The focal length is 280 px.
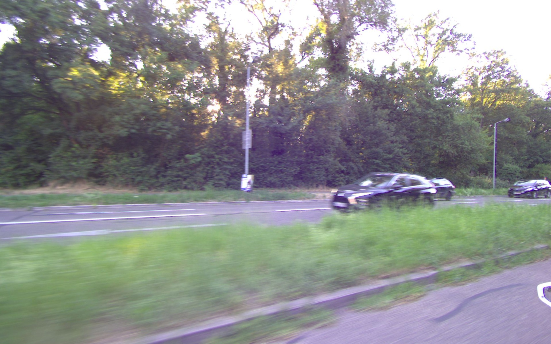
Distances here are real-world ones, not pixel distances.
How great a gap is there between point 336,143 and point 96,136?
18.5 m

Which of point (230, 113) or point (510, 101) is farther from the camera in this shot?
point (510, 101)

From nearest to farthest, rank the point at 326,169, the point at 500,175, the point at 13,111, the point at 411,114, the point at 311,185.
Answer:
the point at 13,111
the point at 311,185
the point at 326,169
the point at 411,114
the point at 500,175

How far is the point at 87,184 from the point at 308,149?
1480cm

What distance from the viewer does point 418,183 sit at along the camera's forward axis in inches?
420

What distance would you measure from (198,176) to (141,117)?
15.1 feet

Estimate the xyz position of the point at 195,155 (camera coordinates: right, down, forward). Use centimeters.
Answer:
(-507, -112, 1747)

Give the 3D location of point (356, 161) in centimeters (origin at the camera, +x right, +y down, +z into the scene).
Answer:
(708, -112, 2541)

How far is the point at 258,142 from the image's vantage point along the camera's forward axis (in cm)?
2060

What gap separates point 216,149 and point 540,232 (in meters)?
15.8

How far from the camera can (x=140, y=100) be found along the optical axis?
1449cm

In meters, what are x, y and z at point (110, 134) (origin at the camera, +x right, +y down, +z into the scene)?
(-9.26, -2.10, 15.68)

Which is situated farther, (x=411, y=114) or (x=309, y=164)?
(x=411, y=114)

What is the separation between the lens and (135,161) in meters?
16.6

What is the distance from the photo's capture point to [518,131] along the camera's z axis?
41.9 m

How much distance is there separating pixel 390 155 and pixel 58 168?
25.1m

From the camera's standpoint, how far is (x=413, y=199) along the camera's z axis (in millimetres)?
8020

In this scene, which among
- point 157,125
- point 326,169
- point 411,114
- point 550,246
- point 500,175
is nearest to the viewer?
point 550,246

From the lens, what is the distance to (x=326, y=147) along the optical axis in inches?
956

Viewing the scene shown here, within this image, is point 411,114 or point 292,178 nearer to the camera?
point 292,178

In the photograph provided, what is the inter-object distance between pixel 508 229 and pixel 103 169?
713 inches

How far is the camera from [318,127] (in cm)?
2059

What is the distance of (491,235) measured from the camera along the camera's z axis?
580 centimetres
